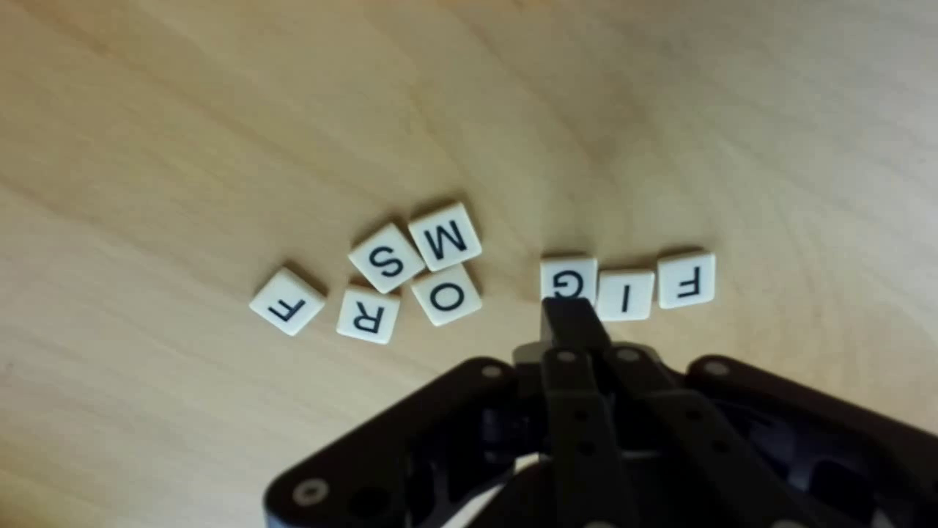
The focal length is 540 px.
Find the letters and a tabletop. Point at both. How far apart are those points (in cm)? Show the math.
Letters: at (446, 295), depth: about 17.8 cm
Tabletop: at (220, 147), depth: about 15.7 cm
Offset in the image plane: about 7.9 cm
Depth offset = 17.8 - 15.7 = 2.1 cm
Total distance = sqrt(offset in the image plane^2 + depth offset^2) = sqrt(7.9^2 + 2.1^2) = 8.2 cm
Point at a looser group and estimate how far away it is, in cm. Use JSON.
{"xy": [387, 260], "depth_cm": 17.2}
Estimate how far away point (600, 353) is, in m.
0.13
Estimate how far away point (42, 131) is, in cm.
15.3
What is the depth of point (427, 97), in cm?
15.4
